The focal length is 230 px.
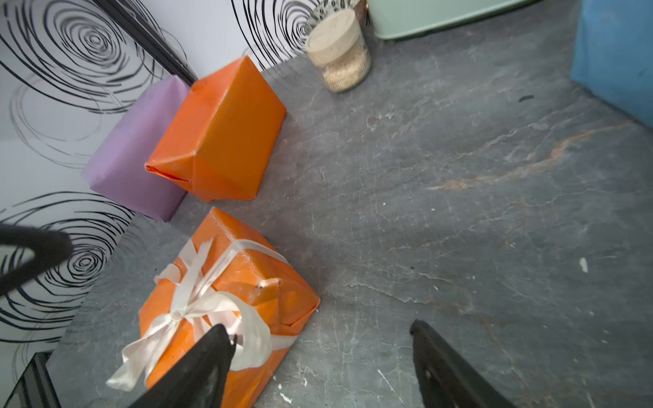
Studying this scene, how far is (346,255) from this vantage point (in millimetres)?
237

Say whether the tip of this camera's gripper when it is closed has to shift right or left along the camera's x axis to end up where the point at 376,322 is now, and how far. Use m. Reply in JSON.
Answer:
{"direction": "right", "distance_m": 0.048}

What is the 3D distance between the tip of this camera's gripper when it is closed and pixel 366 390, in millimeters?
124

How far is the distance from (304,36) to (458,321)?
1.905ft

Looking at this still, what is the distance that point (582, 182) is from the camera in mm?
168

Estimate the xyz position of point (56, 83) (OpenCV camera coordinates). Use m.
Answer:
(-0.591, -0.252, 0.511)

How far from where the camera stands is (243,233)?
0.230 meters

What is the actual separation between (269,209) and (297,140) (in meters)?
0.117

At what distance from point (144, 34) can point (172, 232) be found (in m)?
0.555

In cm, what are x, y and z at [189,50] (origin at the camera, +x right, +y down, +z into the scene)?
(-38.1, -41.6, 66.6)

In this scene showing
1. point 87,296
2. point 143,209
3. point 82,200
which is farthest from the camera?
point 82,200

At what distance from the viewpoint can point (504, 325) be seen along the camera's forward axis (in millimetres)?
155

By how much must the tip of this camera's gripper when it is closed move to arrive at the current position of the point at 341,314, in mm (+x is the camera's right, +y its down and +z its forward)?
(20, 46, 117)

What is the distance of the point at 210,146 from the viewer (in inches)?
11.49

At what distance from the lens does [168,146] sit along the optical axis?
1.085ft

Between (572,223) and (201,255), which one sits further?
(201,255)

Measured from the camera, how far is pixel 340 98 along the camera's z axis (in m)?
0.360

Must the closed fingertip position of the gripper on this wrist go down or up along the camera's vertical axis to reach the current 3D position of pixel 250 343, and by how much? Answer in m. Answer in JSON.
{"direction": "down", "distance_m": 0.026}

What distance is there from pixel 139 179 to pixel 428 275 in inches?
18.87

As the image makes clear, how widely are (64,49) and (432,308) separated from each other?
0.853m

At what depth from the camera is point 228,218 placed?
0.814 feet

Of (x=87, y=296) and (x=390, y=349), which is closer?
(x=390, y=349)

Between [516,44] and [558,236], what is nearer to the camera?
[558,236]

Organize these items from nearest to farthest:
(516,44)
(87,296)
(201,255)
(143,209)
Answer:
(201,255), (516,44), (143,209), (87,296)

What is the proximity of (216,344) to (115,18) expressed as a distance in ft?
2.778

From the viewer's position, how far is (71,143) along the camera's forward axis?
1.744 feet

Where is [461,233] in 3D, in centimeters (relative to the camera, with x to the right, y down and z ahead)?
(12.0, 2.4, 19.3)
